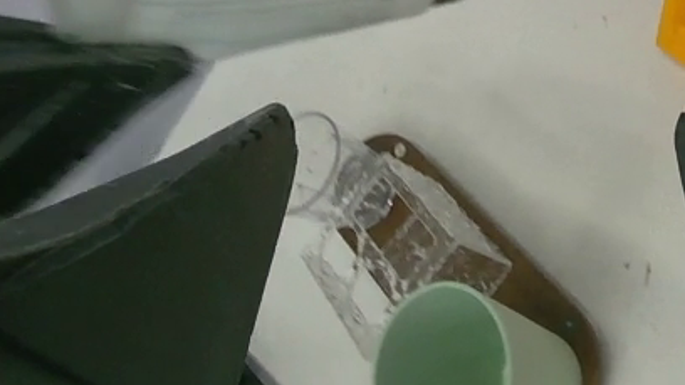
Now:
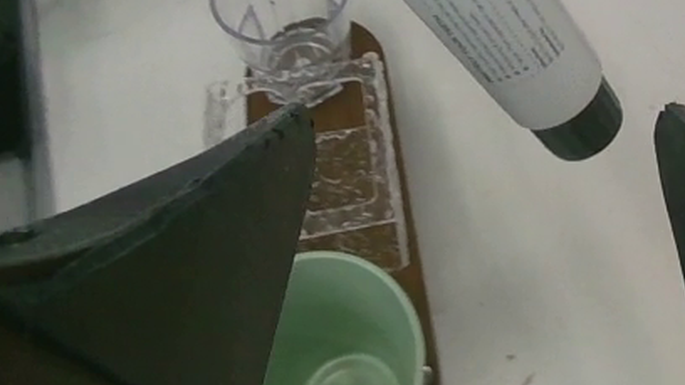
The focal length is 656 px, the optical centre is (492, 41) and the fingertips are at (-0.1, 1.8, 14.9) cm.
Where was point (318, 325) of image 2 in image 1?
[459, 343]
